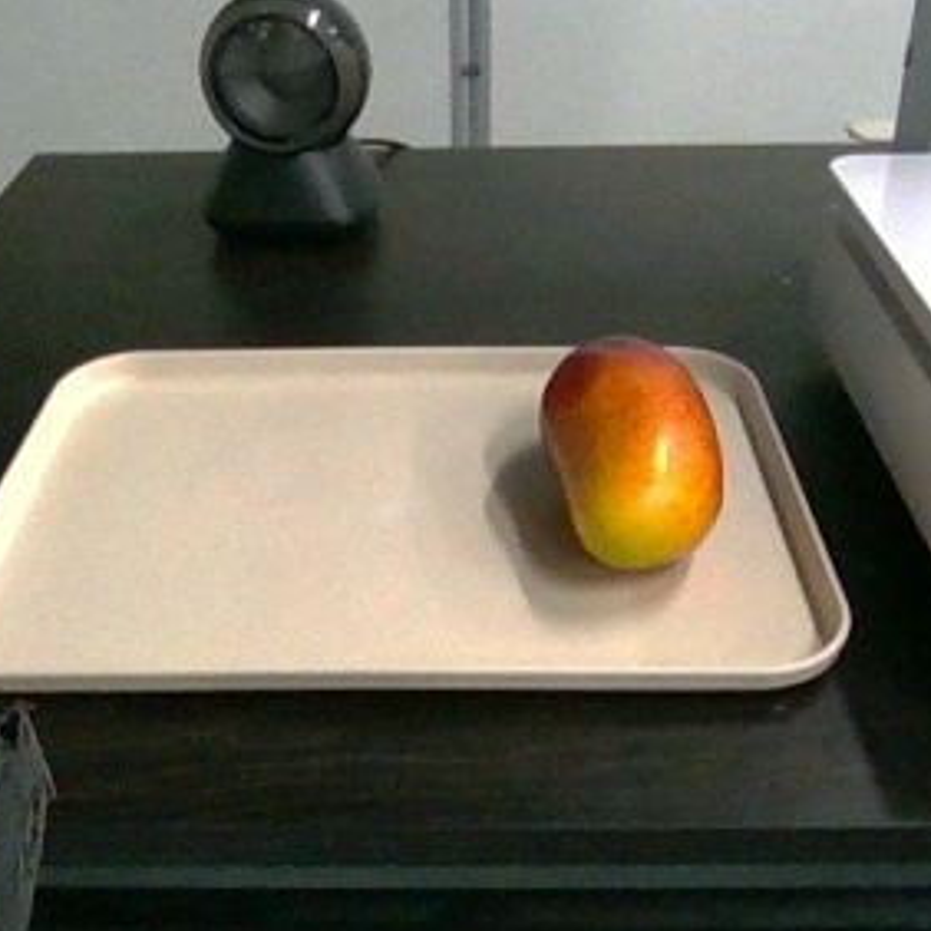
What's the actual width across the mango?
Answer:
0.056 m.
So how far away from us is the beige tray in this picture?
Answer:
0.500 m.
